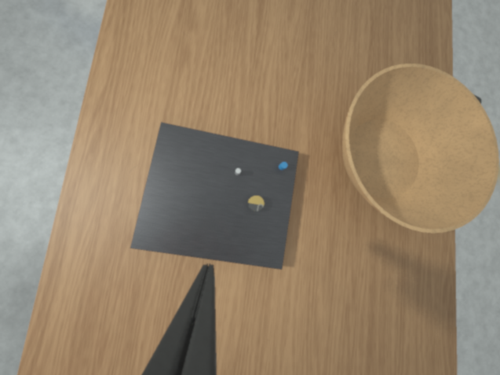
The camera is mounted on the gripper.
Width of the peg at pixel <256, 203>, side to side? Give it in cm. Around 2 centimeters
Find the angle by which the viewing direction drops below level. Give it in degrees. Around 81°
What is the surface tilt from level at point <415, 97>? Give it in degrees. Around 57°
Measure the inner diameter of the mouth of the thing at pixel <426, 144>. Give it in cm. Around 23 centimeters
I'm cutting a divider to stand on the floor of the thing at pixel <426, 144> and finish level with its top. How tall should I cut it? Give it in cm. Around 7 centimeters
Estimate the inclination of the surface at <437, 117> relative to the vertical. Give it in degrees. Around 33°
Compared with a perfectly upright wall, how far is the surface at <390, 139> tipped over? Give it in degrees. Around 90°
